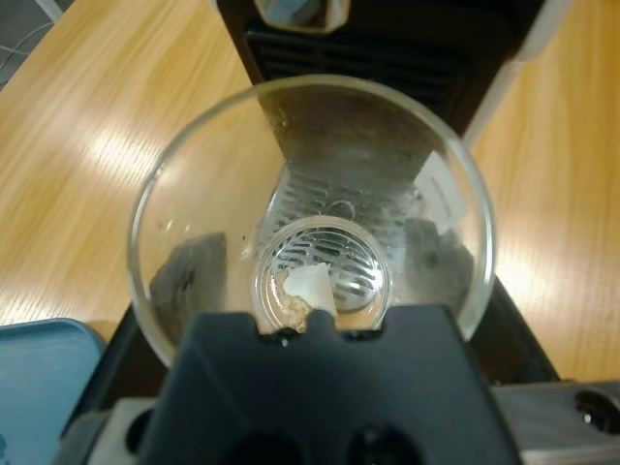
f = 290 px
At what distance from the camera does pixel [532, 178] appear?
Approximately 0.183 meters
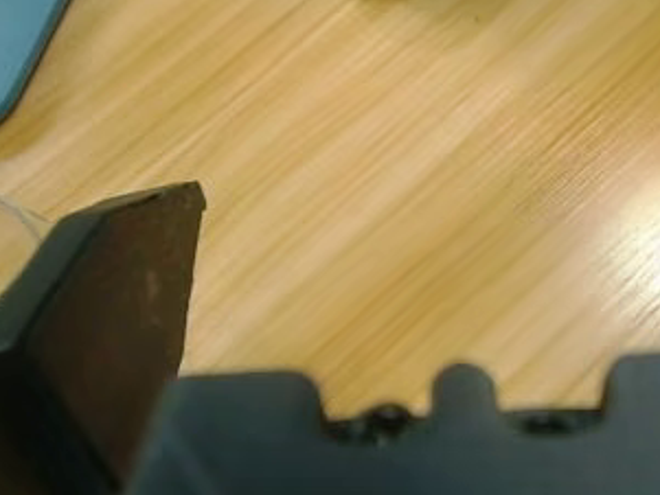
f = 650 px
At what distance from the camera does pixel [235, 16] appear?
Approximately 0.345 meters
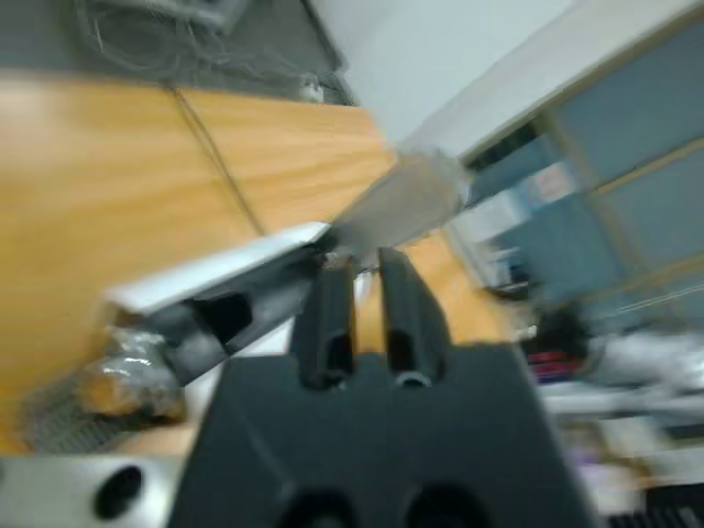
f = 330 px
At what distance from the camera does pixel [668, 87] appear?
Approximately 1.522 meters
